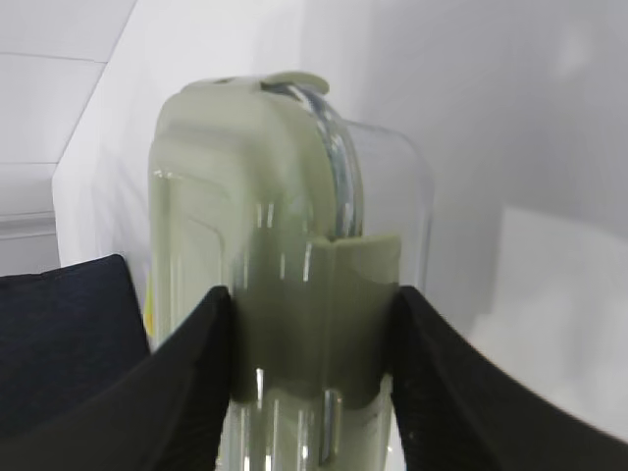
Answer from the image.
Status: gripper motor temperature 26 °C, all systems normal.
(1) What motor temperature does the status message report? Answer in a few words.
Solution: 26 °C
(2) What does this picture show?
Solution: A gripper's dark fingers are at a pale green and clear container on a white surface, with a black object at the left.
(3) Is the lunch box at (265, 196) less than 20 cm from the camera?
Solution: yes
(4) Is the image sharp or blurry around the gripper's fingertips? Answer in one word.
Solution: Blurry
